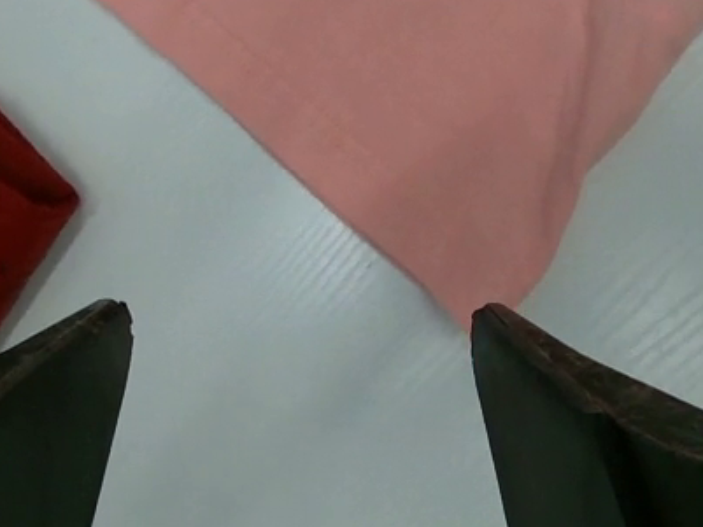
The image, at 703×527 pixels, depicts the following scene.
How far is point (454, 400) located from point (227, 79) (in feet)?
0.482

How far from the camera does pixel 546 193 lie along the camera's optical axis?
0.235m

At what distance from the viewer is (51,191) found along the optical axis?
27.0 centimetres

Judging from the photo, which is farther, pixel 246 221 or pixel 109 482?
pixel 109 482

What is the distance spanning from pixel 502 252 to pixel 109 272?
159mm

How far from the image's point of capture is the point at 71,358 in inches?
4.48

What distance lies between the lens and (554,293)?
23.9 cm

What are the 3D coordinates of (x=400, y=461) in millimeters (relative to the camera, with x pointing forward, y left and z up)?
(263, -18, -75)

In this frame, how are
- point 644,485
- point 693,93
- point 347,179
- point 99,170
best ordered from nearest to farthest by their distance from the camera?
point 644,485 < point 693,93 < point 347,179 < point 99,170

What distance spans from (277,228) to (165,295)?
0.186 feet

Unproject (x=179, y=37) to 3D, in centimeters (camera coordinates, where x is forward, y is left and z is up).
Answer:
(25.9, 6.7, 8.7)

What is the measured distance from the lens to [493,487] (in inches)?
10.05

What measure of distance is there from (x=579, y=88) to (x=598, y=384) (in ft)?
0.515

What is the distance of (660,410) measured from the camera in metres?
0.086

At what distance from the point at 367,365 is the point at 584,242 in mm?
90

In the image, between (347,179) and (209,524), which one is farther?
(209,524)

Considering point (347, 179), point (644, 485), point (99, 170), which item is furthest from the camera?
point (99, 170)

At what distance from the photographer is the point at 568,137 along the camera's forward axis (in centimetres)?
23.0

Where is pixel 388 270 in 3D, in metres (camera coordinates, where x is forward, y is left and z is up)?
(0.253, -0.013, -0.002)

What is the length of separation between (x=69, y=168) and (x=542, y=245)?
0.191m

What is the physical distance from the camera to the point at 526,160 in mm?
235

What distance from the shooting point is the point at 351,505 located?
0.271 m

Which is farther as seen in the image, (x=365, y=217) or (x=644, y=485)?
(x=365, y=217)
